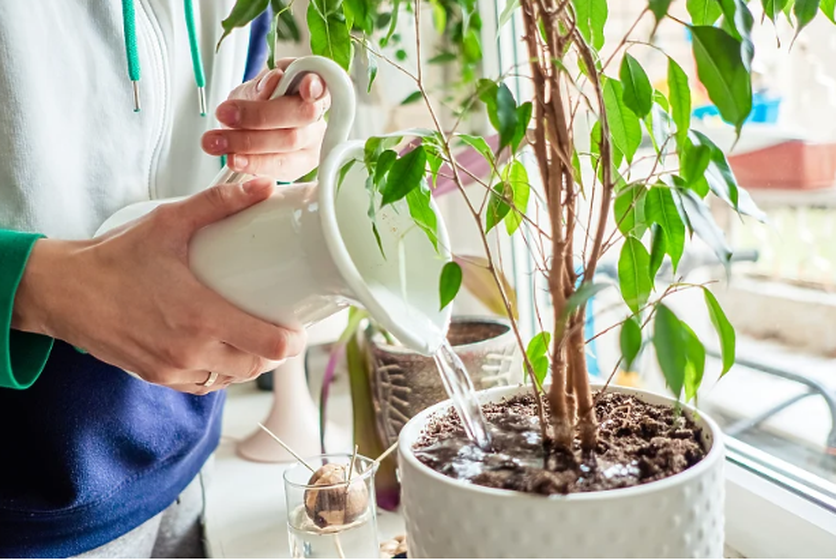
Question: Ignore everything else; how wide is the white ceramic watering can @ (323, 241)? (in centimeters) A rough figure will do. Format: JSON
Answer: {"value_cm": 14}

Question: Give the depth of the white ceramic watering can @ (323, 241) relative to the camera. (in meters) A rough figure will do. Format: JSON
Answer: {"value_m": 0.64}

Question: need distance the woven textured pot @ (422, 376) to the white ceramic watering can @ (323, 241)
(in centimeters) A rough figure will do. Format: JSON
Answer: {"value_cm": 37}

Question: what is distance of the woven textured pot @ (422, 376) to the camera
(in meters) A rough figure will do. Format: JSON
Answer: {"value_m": 0.99}

